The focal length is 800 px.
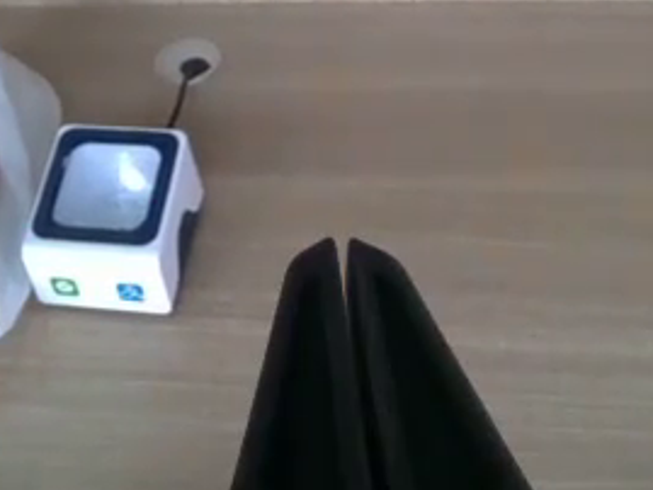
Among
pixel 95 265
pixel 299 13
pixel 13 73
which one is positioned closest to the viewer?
pixel 95 265

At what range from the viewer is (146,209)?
506 millimetres

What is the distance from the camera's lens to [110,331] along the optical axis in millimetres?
519

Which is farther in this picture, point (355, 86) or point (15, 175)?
point (355, 86)

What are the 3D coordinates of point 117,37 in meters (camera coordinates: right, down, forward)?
(-0.185, -0.183, 0.708)

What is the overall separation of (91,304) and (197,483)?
0.147 m

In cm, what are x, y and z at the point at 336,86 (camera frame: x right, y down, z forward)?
(0.7, -13.0, 66.8)

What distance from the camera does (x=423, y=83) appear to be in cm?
66.7

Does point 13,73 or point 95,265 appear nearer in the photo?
point 95,265

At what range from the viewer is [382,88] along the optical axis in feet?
2.183

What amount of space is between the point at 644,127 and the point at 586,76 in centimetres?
6.8

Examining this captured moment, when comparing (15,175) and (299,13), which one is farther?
(299,13)

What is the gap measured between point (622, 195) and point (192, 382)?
0.337 meters

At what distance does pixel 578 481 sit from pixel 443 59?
37.3 cm

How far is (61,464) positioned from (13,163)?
21.6 centimetres

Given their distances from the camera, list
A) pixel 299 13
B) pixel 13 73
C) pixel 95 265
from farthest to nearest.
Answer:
pixel 299 13 → pixel 13 73 → pixel 95 265

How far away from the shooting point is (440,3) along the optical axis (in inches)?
28.76

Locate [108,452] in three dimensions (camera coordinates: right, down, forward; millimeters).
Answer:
(-132, 126, 464)

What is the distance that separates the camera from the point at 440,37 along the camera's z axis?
704 mm

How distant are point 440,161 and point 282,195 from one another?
12.3 centimetres

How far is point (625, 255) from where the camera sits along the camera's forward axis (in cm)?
56.0

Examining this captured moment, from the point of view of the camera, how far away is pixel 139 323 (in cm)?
52.2

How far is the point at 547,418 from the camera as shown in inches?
19.05
